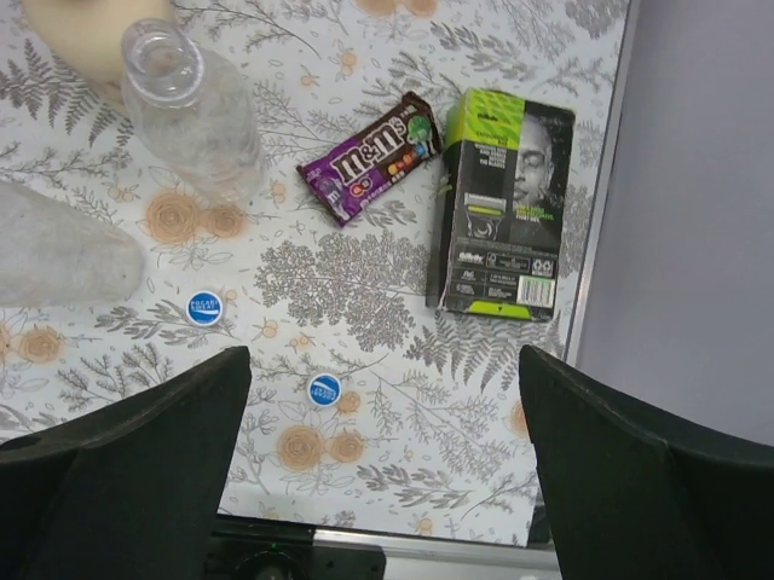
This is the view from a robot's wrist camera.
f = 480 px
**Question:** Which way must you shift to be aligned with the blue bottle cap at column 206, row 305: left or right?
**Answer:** Easy: left.

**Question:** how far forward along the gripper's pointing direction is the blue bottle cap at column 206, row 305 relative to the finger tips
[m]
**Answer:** 0.156 m.

